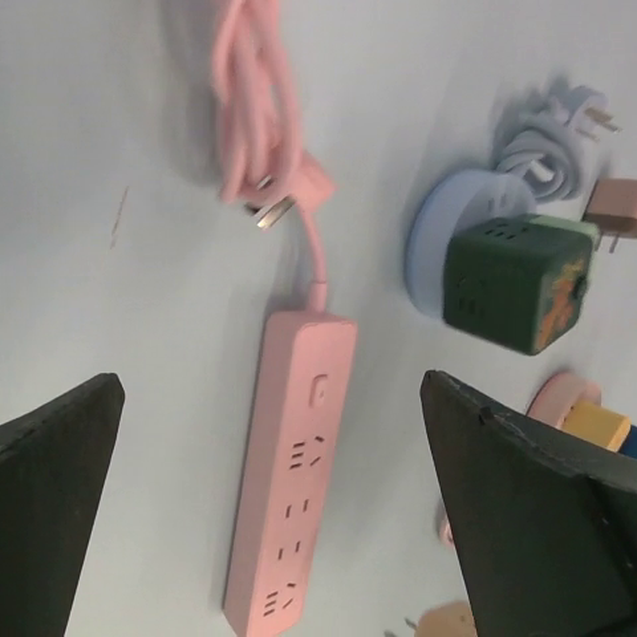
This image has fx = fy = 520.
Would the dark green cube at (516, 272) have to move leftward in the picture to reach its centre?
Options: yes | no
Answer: yes
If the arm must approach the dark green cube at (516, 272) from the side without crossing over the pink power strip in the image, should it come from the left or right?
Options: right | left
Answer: right
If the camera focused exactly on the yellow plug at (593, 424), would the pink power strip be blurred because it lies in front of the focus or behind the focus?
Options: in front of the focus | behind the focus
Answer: in front of the focus
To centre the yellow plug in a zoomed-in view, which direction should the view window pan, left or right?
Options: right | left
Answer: right
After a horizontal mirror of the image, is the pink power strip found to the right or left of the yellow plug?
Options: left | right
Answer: right
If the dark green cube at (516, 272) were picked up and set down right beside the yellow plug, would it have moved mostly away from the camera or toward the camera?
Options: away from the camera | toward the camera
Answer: away from the camera
